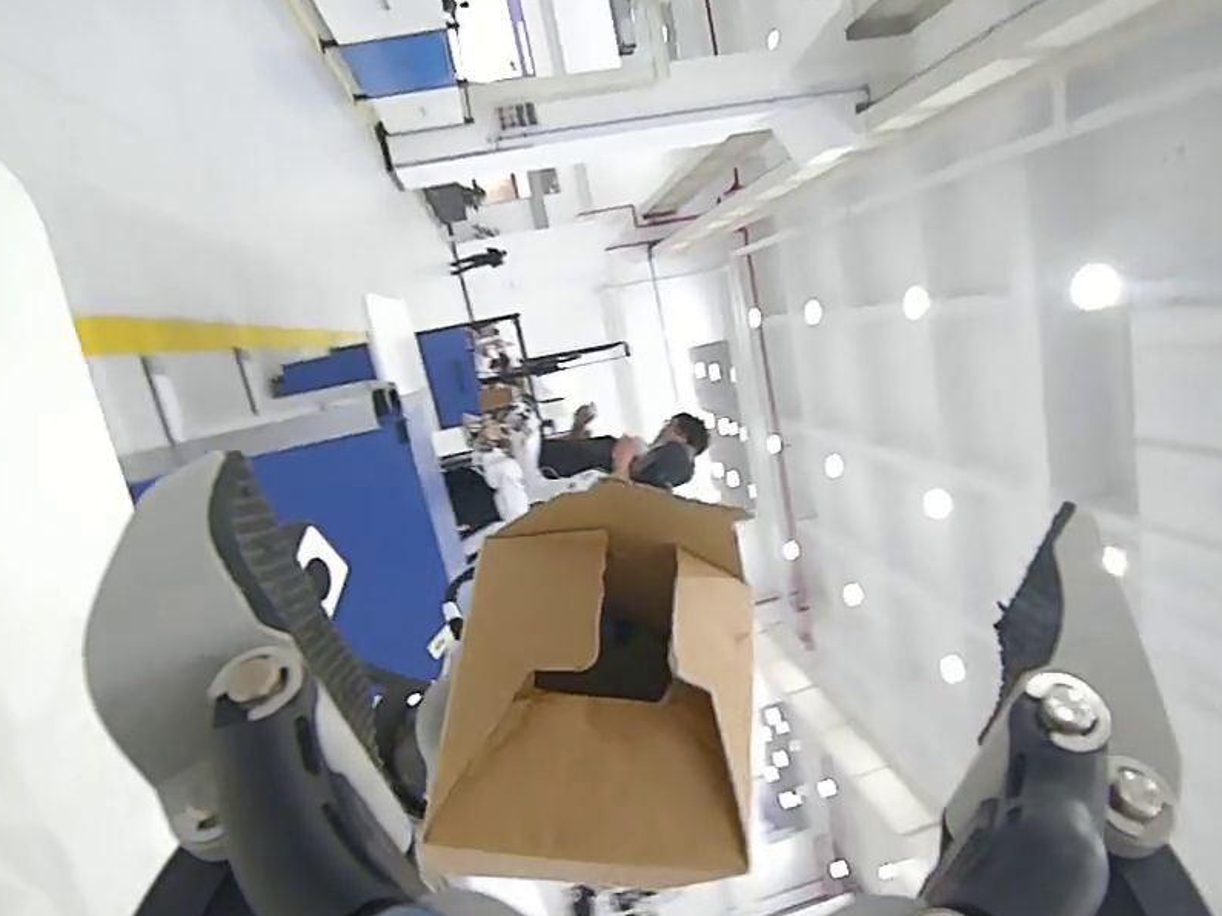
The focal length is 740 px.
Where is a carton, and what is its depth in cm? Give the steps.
Location: (586, 790)
Edges: (582, 883), (618, 483)
Size in the image = √((618 - 582)² + (883 - 483)²) = 402 px
Physical size ≈ 9.6 cm
Distance = focal length · physical size / size in the image = 740 · 9.6 / 402 = 17.7 cm
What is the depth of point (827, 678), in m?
7.70
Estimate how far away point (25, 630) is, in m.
0.39
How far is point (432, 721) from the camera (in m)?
0.30
